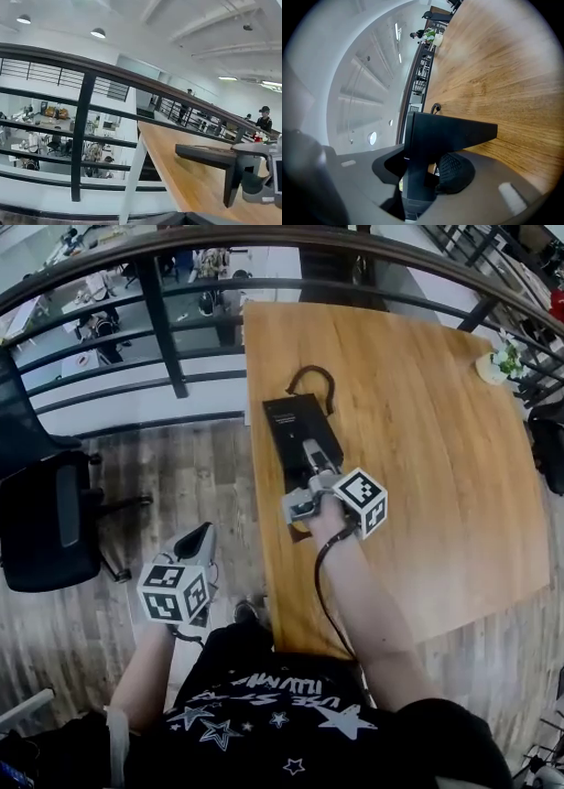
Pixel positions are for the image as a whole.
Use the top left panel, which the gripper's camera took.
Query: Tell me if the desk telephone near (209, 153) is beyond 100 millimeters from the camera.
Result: Yes
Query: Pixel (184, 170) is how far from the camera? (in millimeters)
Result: 363 millimeters
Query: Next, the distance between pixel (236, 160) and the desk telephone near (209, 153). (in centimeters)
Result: 6.7 centimeters
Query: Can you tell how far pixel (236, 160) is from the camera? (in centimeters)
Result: 20.4 centimeters
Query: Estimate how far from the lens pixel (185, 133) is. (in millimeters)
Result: 822 millimeters
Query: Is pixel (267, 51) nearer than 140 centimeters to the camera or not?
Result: No
